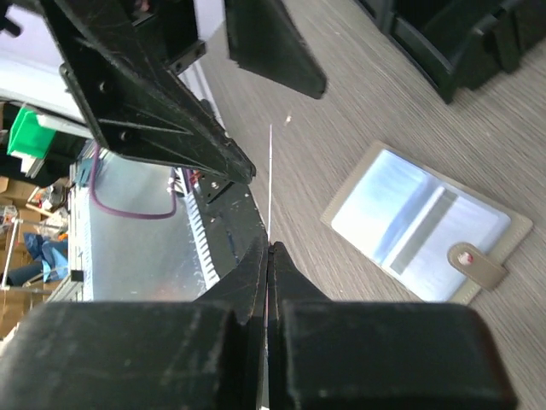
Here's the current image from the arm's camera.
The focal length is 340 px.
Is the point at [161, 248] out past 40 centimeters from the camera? Yes.
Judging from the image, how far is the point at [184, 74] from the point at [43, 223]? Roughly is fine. 303 centimeters.
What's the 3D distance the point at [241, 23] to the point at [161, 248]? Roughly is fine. 45 centimeters.
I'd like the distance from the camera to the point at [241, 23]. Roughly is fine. 21 centimeters.
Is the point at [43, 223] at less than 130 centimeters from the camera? No.
